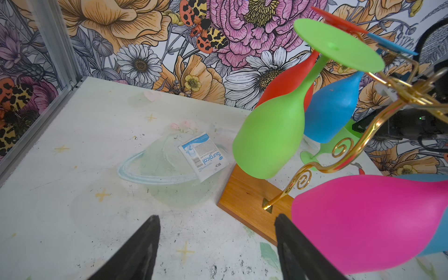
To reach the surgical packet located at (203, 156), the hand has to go left.
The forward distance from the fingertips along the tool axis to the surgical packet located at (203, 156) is 29.0 cm.
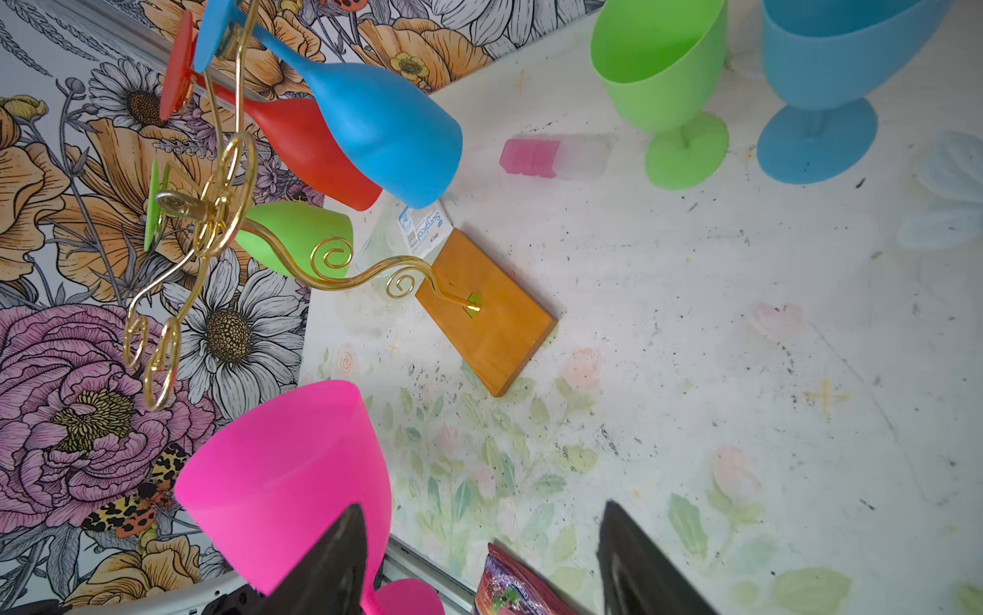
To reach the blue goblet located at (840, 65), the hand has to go right.
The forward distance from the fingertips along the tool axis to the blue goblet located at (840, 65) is 16.4 cm.
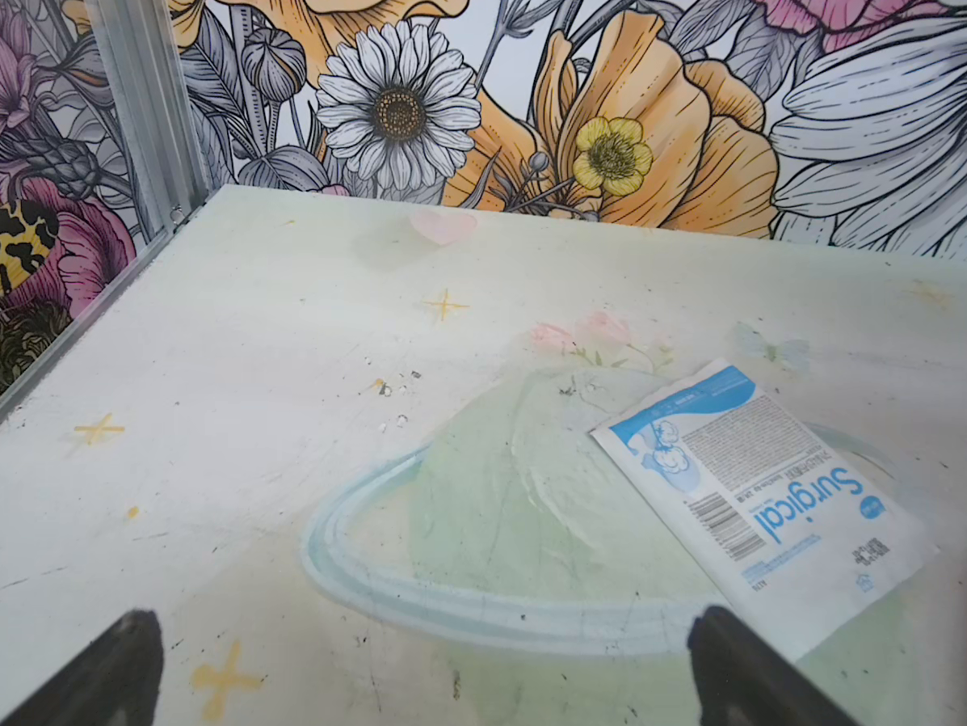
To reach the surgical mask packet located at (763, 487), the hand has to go right.
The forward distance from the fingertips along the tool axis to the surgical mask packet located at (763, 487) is 12.5 cm.
